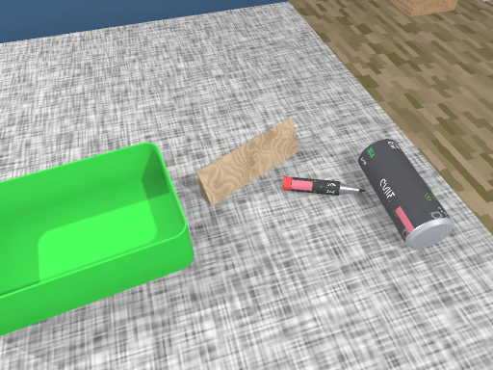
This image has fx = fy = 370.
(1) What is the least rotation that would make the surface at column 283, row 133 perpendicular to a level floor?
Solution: 27°
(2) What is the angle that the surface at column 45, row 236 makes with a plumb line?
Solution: 90°
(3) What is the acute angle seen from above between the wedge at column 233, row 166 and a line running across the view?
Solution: 40°
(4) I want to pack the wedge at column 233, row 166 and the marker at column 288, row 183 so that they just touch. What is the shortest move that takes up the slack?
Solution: 3 centimetres
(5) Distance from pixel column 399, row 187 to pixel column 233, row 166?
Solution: 20 centimetres
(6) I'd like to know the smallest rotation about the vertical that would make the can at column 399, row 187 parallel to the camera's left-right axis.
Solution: 77°
